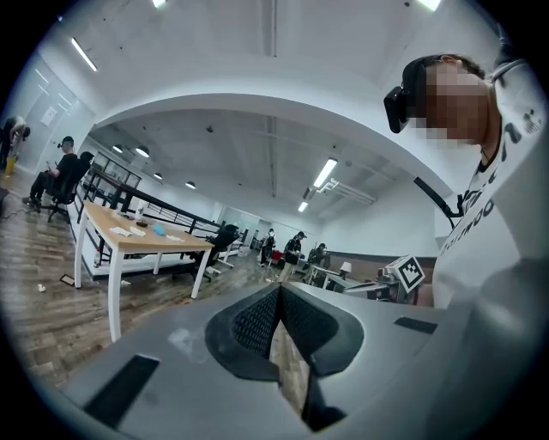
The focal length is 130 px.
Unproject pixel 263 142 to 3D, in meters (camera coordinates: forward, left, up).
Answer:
(3.197, 0.352, 2.081)

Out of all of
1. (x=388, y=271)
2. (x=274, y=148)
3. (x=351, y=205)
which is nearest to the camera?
(x=388, y=271)

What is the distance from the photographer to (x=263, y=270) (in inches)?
176.29

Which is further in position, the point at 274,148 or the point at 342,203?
the point at 342,203

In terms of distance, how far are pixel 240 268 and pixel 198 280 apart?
7.654ft

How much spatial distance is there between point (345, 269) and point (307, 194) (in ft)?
8.29

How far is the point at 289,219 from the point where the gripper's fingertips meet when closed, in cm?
565.5

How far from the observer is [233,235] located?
187.9 cm

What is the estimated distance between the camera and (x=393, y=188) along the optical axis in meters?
2.28

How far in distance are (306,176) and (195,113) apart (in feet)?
12.61

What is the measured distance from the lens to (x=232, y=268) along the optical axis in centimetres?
340.0

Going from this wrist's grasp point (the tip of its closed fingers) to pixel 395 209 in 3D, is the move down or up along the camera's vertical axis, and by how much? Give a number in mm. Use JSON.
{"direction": "up", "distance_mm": 257}

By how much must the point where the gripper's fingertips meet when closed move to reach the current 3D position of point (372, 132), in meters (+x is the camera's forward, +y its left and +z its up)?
(0.751, -0.832, 0.813)

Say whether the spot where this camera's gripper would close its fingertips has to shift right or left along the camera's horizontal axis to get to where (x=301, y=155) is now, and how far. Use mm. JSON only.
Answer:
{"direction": "right", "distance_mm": 664}

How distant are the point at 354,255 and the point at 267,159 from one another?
12.399ft

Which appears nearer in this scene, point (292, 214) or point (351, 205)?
point (351, 205)

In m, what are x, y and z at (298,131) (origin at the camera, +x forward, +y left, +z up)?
(2.548, -0.472, 1.963)

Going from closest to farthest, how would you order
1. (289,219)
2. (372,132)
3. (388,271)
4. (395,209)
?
(388,271), (372,132), (395,209), (289,219)

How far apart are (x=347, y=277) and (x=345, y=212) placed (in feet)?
7.62

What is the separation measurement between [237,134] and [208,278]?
3.57 metres

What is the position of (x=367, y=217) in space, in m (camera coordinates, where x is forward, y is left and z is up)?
(3.005, -2.373, 0.040)

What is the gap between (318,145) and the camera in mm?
2738

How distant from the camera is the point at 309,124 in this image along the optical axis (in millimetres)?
1064

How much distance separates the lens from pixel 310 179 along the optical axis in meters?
4.21

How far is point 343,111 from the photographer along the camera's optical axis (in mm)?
856

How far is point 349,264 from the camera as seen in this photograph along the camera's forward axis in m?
2.41

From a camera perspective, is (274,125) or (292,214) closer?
(274,125)
